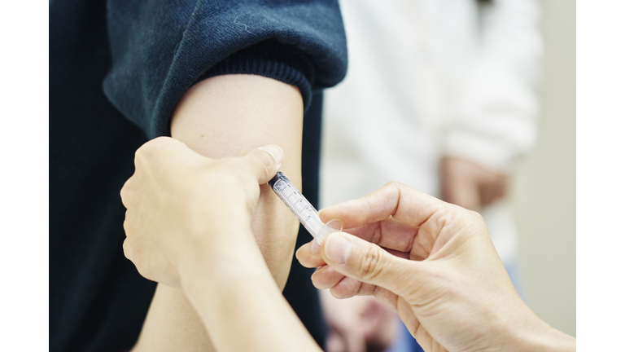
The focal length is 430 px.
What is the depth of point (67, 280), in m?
0.42
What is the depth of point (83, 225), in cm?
41.0
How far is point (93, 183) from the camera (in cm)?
39.9
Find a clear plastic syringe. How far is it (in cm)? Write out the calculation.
Pixel: (303, 209)
Endpoints: (272, 178), (329, 234)
Apparent size = sqrt((329 - 272)**2 + (234 - 178)**2) = 80 px
Physical size ~ 5.2 cm
Distance = focal length * physical size / apparent size = 430 * 5.2 / 80 = 27.9 cm
